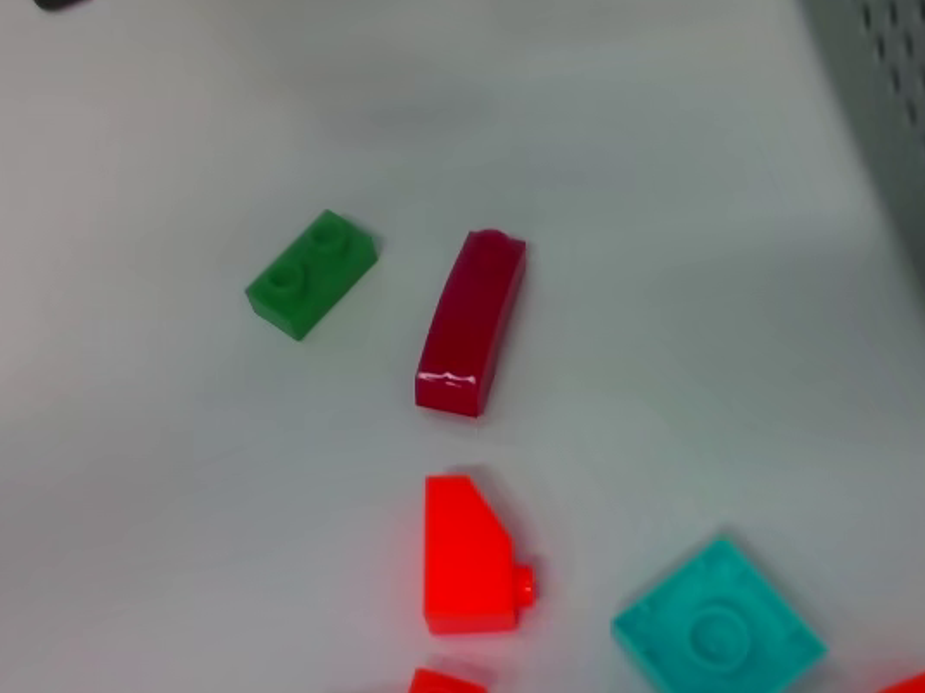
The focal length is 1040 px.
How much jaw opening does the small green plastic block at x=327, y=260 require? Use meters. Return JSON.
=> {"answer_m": 0.017}
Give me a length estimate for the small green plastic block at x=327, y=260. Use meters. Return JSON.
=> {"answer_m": 0.033}
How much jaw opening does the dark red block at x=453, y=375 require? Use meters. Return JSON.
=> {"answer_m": 0.017}
